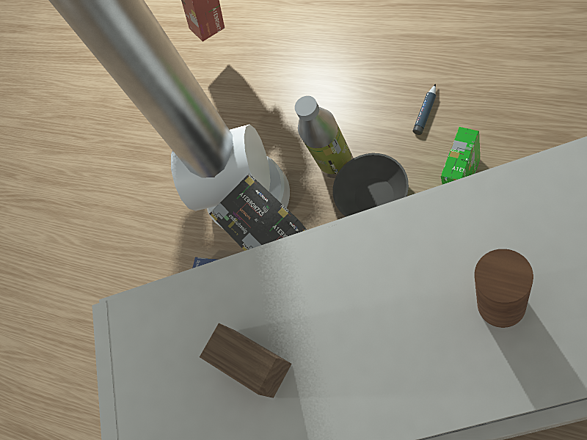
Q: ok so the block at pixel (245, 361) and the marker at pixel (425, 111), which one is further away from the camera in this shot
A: The marker.
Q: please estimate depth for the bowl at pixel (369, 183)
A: Around 86.3 centimeters.
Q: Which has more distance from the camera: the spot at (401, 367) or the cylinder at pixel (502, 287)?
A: The spot at (401, 367).
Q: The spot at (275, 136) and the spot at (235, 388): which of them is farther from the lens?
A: The spot at (275, 136).
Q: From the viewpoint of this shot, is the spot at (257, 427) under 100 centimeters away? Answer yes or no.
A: Yes.
